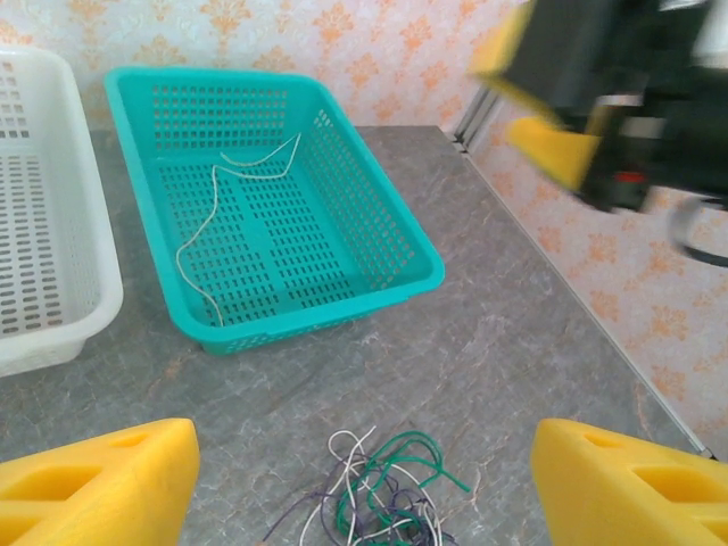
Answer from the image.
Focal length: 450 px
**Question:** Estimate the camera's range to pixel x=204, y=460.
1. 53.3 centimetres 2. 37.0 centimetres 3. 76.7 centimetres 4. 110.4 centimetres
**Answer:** 2

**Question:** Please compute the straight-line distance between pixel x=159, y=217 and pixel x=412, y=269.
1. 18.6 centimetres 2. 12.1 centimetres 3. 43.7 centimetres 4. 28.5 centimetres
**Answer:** 4

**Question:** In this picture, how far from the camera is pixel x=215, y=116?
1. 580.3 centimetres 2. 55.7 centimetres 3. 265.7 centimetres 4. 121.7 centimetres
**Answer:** 2

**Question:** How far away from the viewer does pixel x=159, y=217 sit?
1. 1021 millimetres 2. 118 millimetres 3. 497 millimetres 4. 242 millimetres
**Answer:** 3

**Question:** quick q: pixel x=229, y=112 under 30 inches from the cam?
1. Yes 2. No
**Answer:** 1

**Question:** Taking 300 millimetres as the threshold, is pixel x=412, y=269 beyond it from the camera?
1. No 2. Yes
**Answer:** 2

